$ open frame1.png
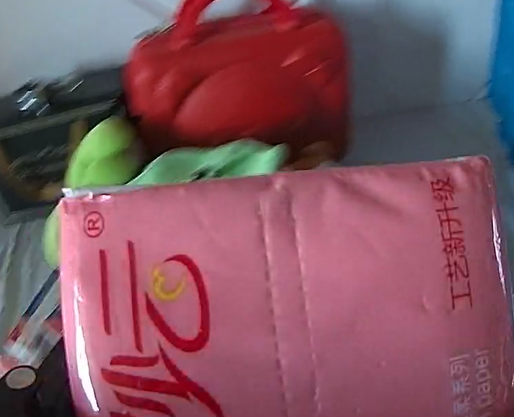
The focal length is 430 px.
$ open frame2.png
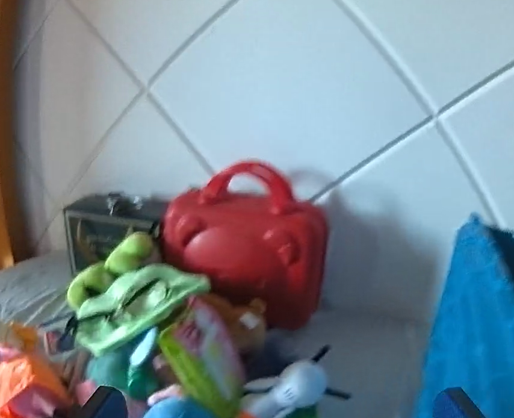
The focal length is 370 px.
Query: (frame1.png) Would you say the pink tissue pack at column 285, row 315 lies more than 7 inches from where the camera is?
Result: Nope.
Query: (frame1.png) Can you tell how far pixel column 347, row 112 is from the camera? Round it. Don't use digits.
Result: Twenty-two inches.
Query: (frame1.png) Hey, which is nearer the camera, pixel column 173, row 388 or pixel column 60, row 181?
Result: Pixel column 173, row 388.
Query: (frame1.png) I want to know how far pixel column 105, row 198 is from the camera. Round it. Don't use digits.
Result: Three inches.
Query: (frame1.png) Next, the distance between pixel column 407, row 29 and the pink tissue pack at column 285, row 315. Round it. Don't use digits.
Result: Twenty-seven inches.
